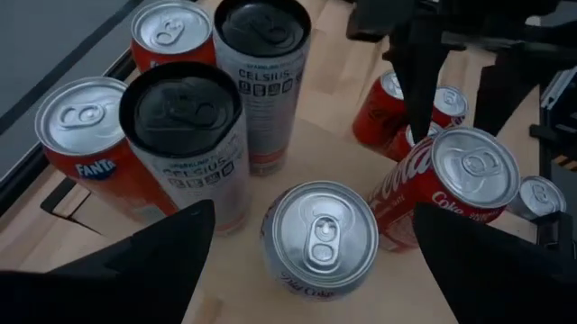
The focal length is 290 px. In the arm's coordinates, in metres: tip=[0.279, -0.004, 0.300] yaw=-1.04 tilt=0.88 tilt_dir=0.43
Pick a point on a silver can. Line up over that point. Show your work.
Silver can: at (317, 236)
Spot straight below the gripper: (301, 243)
Error right in the image ≈ 0.008 m
Error up in the image ≈ 0.004 m
Image right, in the arm's axes = (cos(yaw), sin(yaw)) = (cos(-1.04), sin(-1.04)) = (0.506, -0.862)
Image up, in the arm's axes = (-sin(yaw), cos(yaw)) = (0.862, 0.506)
Move = error right × image right + error up × image up = 0.008 × (0.506, -0.862) + 0.004 × (0.862, 0.506) = (0.007, -0.005) m
Target = tip + move = (0.279, -0.004) + (0.007, -0.005) = (0.286, -0.009) m
Length of the move = √(0.007² + (-0.005)²) = 0.009 m
Lined up before moving (within 0.02 m)? 0.009 < 0.02, so yes
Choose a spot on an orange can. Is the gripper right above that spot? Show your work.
Orange can: at (86, 143)
Spot straight below the gripper: (301, 243)
Error right in the image ≈ -0.117 m
Error up in the image ≈ 0.050 m
Image right, in the arm's axes = (cos(yaw), sin(yaw)) = (cos(-1.04), sin(-1.04)) = (0.506, -0.862)
Image up, in the arm's axes = (-sin(yaw), cos(yaw)) = (0.862, 0.506)
Move = error right × image right + error up × image up = -0.117 × (0.506, -0.862) + 0.050 × (0.862, 0.506) = (-0.016, 0.126) m
Target = tip + move = (0.279, -0.004) + (-0.016, 0.126) = (0.263, 0.122) m
Length of the move = √((-0.016)² + 0.126²) = 0.127 m
Lined up (within 0.02 m)? 0.127 ≥ 0.02, so no
